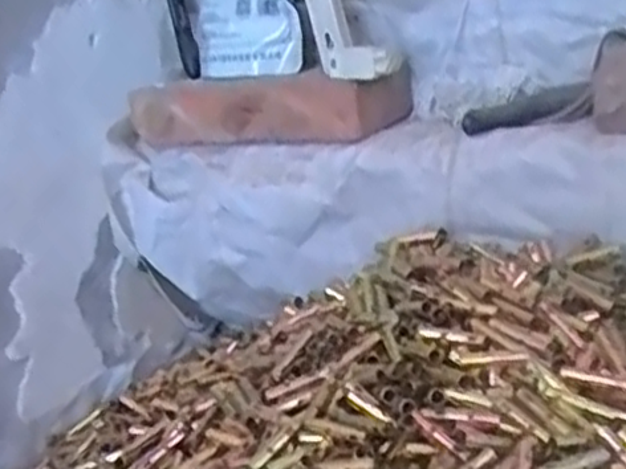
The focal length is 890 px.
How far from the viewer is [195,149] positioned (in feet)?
2.690

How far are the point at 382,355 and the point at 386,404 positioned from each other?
55 mm

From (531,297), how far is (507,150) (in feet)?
0.427

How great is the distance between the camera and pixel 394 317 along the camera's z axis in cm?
58.0

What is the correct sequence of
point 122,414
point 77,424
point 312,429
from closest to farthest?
point 312,429 < point 122,414 < point 77,424

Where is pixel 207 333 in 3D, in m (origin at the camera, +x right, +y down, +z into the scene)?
(-0.111, 0.104, 0.934)

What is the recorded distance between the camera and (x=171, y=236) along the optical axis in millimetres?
855

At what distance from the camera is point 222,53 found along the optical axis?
85.7 cm

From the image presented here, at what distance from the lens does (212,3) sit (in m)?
0.868

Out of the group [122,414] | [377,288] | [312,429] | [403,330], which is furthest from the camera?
[122,414]

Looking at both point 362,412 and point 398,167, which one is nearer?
point 362,412

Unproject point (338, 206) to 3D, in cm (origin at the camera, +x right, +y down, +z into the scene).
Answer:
(2.2, -2.4, 74.9)

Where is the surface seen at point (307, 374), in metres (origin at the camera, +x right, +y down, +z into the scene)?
(-0.004, 0.092, 0.581)

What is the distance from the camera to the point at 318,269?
801 mm

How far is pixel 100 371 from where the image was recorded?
32.76 inches

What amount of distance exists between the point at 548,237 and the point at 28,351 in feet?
1.465

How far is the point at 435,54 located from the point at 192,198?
0.853 feet

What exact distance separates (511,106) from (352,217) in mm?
161

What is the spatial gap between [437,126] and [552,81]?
10.0 centimetres

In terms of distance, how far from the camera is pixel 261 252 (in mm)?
801

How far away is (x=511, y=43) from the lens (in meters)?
0.754

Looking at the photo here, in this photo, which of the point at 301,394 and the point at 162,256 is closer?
the point at 301,394

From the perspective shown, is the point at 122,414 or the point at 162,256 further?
the point at 162,256
